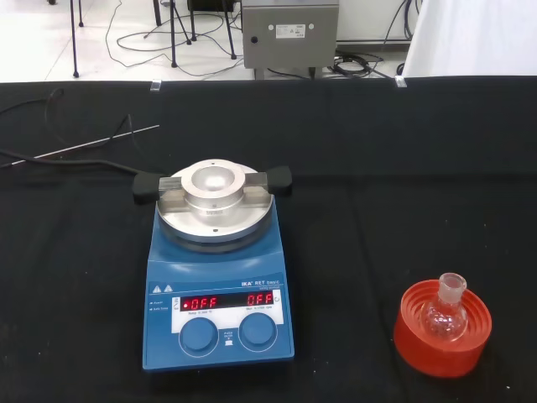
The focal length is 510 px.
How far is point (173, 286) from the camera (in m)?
0.568
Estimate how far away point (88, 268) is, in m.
0.658
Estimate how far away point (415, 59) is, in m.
2.042
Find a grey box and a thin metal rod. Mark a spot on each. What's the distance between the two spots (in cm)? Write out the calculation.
Grey box: pixel (274, 44), depth ≈ 222.8 cm
Thin metal rod: pixel (155, 126), depth ≈ 91.2 cm
Gap in the image plane ≈ 59.4 cm
Depth gap = 222.8 - 91.2 = 131.6 cm
Total distance = √(gap in the image plane² + depth gap²) = √(59.4² + 131.6²) = 144.4 cm
